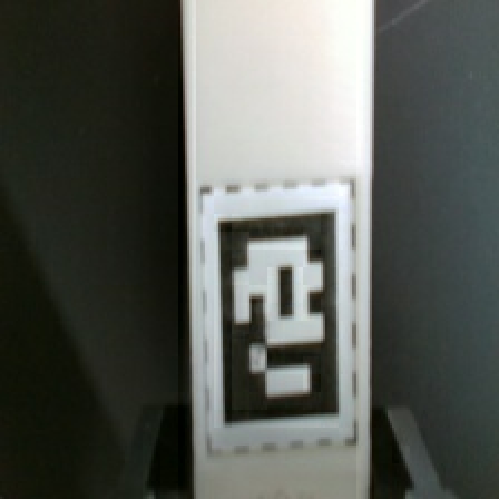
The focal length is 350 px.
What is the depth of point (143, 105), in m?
0.086
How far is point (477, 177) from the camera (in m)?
0.085
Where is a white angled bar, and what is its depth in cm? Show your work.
Pixel: (279, 92)
Edge pixels: (190, 249), (368, 249)
Size in the image = 368 - 190 = 178 px
Physical size ~ 2.8 cm
Depth = focal length * physical size / size in the image = 350 * 2.8 / 178 = 5.5 cm
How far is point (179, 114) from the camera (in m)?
0.086
